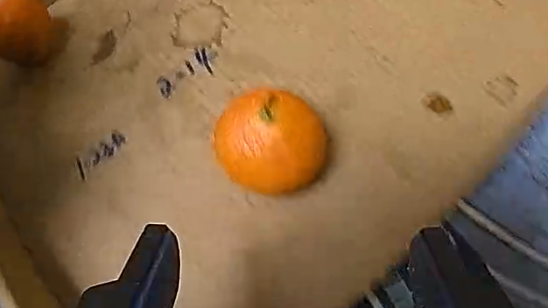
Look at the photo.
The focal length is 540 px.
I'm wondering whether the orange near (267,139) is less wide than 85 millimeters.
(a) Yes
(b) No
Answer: (a) Yes
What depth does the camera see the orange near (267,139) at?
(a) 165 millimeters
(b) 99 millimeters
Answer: (a) 165 millimeters
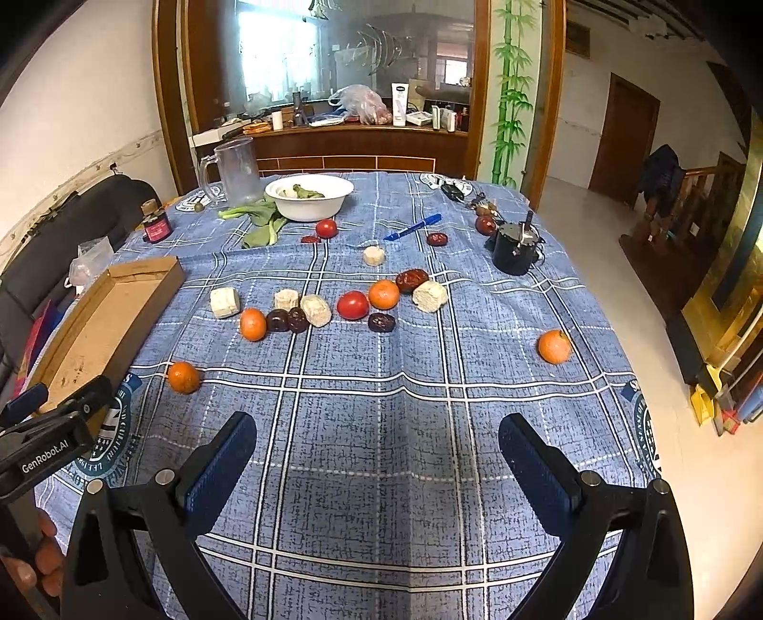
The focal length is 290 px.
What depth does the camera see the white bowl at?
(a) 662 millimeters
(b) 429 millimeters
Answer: (b) 429 millimeters
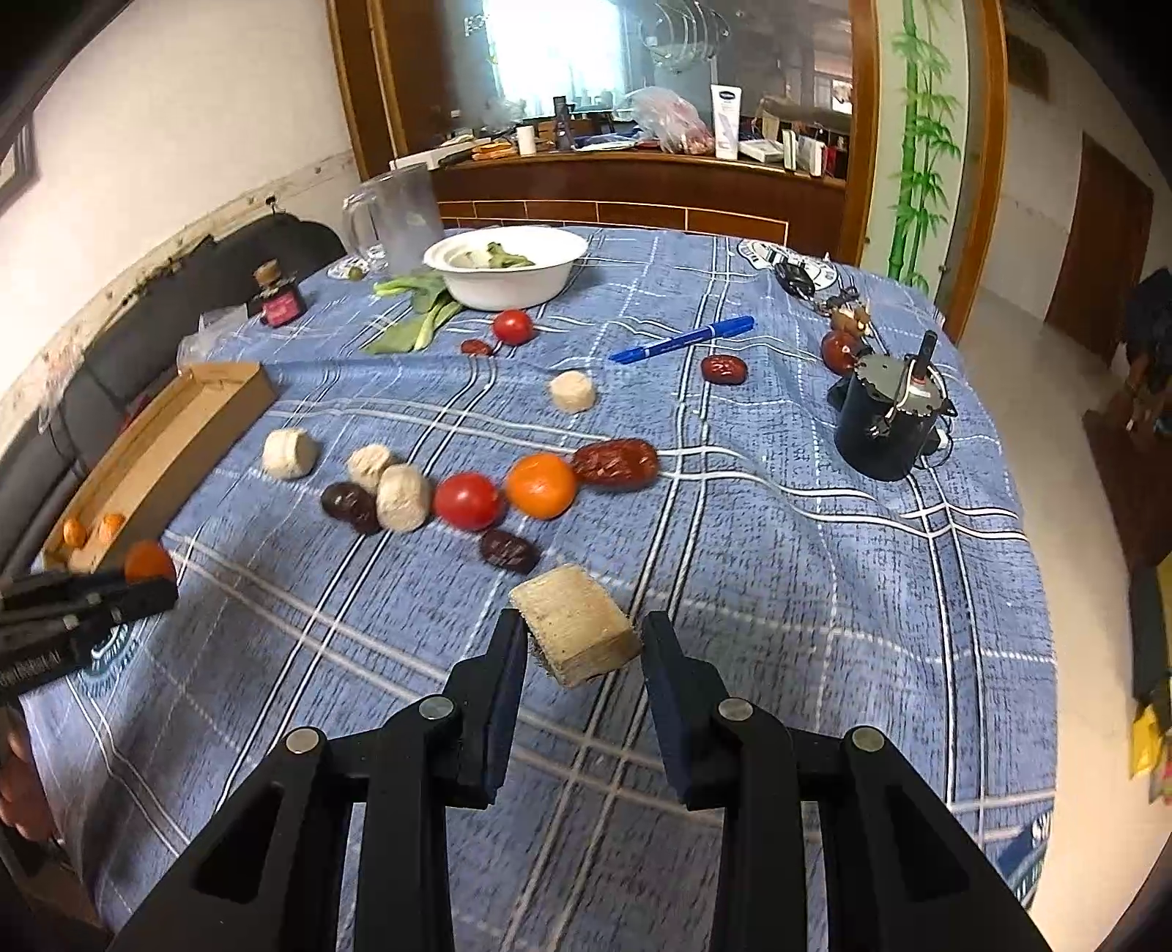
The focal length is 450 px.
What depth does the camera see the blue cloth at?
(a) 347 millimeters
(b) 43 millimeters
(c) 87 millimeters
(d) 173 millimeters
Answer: (d) 173 millimeters
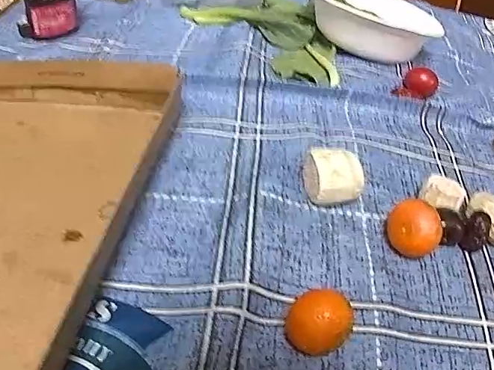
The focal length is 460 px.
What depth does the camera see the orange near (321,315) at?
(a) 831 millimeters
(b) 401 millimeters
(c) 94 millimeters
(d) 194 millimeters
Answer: (d) 194 millimeters
